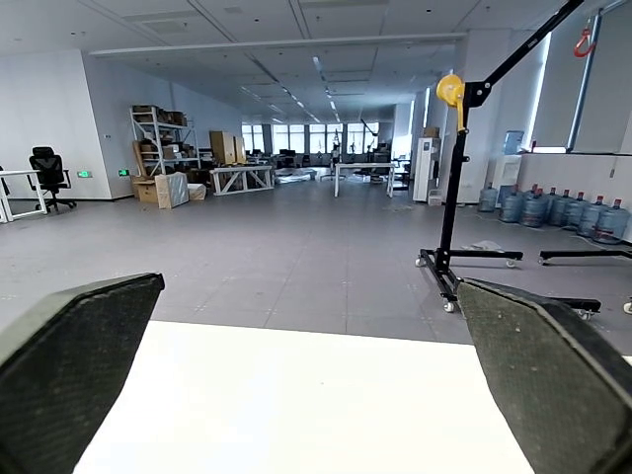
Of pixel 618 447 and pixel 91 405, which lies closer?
pixel 618 447

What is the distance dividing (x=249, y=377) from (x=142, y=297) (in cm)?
30.4

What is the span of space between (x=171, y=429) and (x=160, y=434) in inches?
0.39

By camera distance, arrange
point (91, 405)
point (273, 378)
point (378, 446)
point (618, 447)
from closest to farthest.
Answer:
1. point (618, 447)
2. point (91, 405)
3. point (378, 446)
4. point (273, 378)

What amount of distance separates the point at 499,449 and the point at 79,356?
1.101ft

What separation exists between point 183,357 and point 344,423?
0.23 m

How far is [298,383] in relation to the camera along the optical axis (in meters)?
0.35

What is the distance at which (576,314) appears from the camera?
0.204 feet

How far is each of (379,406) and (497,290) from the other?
11.22 inches

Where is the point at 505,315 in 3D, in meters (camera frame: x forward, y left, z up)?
(0.072, -0.046, -0.014)

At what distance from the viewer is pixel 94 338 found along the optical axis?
68 mm

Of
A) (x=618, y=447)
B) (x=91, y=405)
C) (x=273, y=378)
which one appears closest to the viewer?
(x=618, y=447)

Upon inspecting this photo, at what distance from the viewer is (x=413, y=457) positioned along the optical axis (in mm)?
266

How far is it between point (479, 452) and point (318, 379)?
0.17 meters

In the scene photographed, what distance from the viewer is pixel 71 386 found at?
0.204 ft

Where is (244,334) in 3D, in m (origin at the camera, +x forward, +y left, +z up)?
(0.444, 0.106, -0.112)

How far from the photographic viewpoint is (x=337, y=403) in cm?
32.2

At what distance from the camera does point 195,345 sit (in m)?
0.42

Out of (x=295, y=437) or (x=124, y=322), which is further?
(x=295, y=437)

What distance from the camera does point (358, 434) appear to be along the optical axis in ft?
0.94

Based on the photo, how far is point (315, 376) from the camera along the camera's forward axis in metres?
0.36

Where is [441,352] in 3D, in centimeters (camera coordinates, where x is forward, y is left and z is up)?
(40.2, -16.9, -12.5)

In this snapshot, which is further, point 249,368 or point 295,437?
point 249,368
